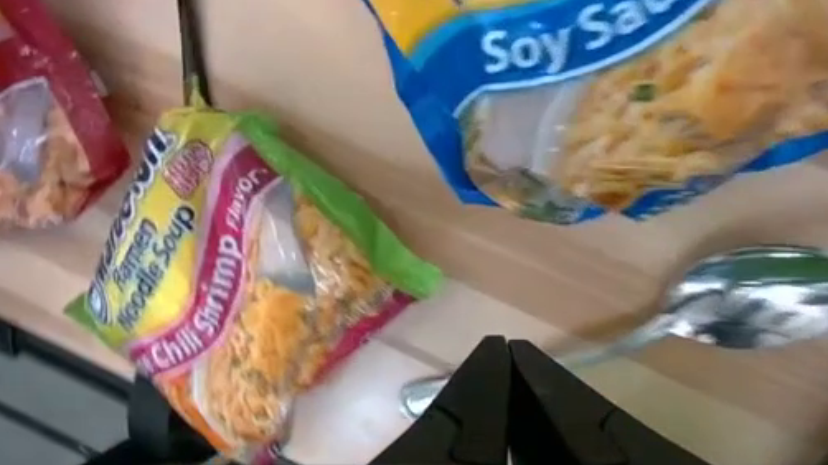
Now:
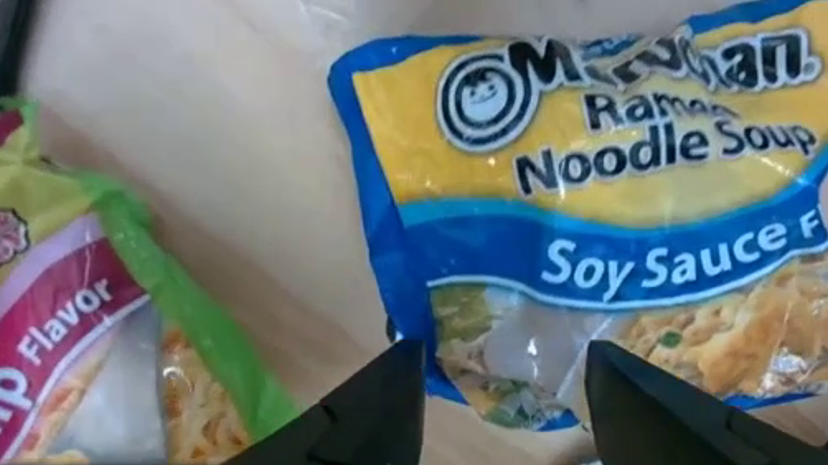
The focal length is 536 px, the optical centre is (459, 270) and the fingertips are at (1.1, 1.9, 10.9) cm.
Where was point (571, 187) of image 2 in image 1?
out of view
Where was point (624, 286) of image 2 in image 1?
[571, 54]
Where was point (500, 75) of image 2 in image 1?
out of view
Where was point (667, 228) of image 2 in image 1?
out of view
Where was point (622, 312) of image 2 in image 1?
[575, 79]
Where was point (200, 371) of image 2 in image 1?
[321, 220]
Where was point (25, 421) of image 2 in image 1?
[242, 265]
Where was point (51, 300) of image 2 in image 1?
[231, 189]
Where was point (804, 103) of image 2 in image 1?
out of view
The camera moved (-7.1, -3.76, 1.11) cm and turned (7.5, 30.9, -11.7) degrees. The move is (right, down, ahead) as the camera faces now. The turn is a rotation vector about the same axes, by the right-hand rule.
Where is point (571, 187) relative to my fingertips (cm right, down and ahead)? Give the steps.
Same point in image 1: out of view, so can't triangulate
Estimated depth ~ 10.9 cm
Right of the camera = (x - centre x) * depth / focal length = (571 - 459) * 10.9 / 536 = 2.3 cm
Down from the camera = (y - centre y) * depth / focal length = (187 - 270) * 10.9 / 536 = -1.7 cm
From the fingertips = (right, down, depth) - fingertips = (2.3, -1.7, 10.9) - (1.1, 1.9, 10.9) = (1.2, -3.6, 0.0) cm
Is that point where the fingertips would close? no
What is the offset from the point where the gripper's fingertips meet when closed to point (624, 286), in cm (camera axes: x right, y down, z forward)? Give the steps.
Same point in image 1: (571, 54)
Lens distortion: small
With the camera's turn undone = (571, 54) rotated by (-7.5, -30.9, 11.7) degrees = (311, 127)
Shift in x = 311 - 624 = -313 px
Pixels from centre = 311 - 459 = -148 px
Depth = (focal length * move right - pixels from centre * move ahead) / shift = (536 * (-7.1) - (-148) * 1.11) / (-313) = (-3805.6 - (-164.28)) / (-313) = -3641.32 / (-313) = 11.6 cm
Right of the camera = (x - centre x) * depth / focal length = (624 - 459) * 11.6 / 536 = 3.6 cm
Down from the camera = (y - centre y) * depth / focal length = (286 - 270) * 11.6 / 536 = 0.3 cm
From the fingertips = (right, down, depth) - fingertips = (3.6, 0.3, 11.6) - (1.1, 1.9, 10.9) = (2.5, -1.6, 0.7) cm
Is that point where the fingertips would close? maybe
